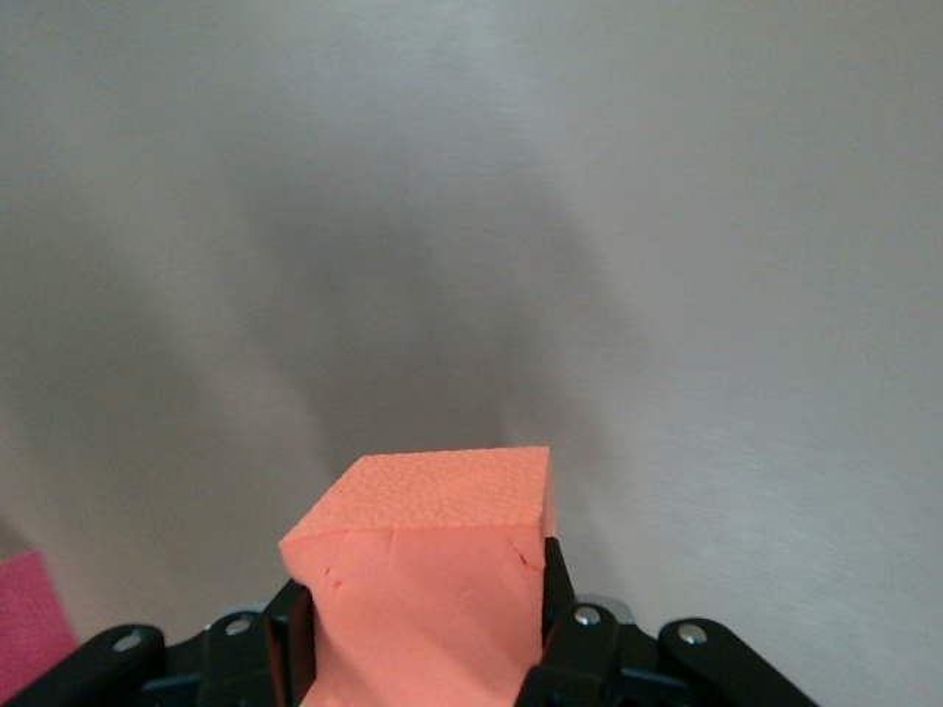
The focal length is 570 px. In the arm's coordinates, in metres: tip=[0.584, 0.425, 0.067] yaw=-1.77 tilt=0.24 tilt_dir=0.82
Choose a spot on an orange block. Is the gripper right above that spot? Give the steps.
Orange block: at (417, 556)
Where the gripper would land: (437, 563)
Gap right in the image ≈ 0.007 m, ignoring height (the point only appears left of the landing spot because of the viewpoint)
Gap up in the image ≈ 0.016 m
Image right, in the arm's axes = (cos(yaw), sin(yaw)) = (cos(-1.77), sin(-1.77)) = (-0.198, -0.980)
Image up, in the arm's axes = (-sin(yaw), cos(yaw)) = (0.980, -0.198)
Move = gap right * image right + gap up * image up = 0.007 * (-0.198, -0.980) + 0.016 * (0.980, -0.198) = (0.014, -0.010) m
Target = tip + move = (0.584, 0.425) + (0.014, -0.010) = (0.598, 0.415) m
Distance to move = sqrt(0.014^2 + (-0.010)^2) = 0.017 m
Lined up (within 0.02 m)? 0.017 < 0.02, so yes
